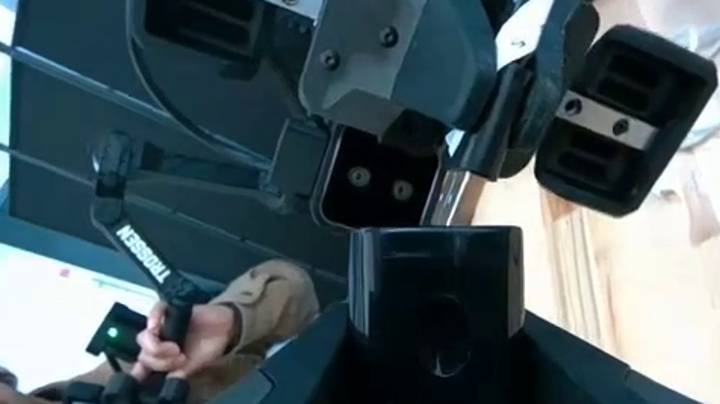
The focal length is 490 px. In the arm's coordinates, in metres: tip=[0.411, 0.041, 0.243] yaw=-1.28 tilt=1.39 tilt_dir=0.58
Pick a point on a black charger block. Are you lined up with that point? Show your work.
Black charger block: pixel (431, 332)
Where the gripper would land if lowered straight down: below the image
Gap right in the image: about 0.012 m
Gap up in the image: about -0.014 m, ignoring height (the point only appears above the landing spot because of the viewpoint)
Image right, in the arm's axes = (cos(yaw), sin(yaw)) = (cos(-1.28), sin(-1.28)) = (0.287, -0.958)
Image up, in the arm's axes = (-sin(yaw), cos(yaw)) = (0.958, 0.287)
Move = gap right * image right + gap up * image up = 0.012 * (0.287, -0.958) + (-0.014) * (0.958, 0.287) = (-0.010, -0.016) m
Goal = tip + move = (0.411, 0.041) + (-0.010, -0.016) = (0.401, 0.025) m
Distance to move = sqrt((-0.010)^2 + (-0.016)^2) = 0.019 m
Lined up (within 0.02 m)? 0.019 < 0.02, so yes
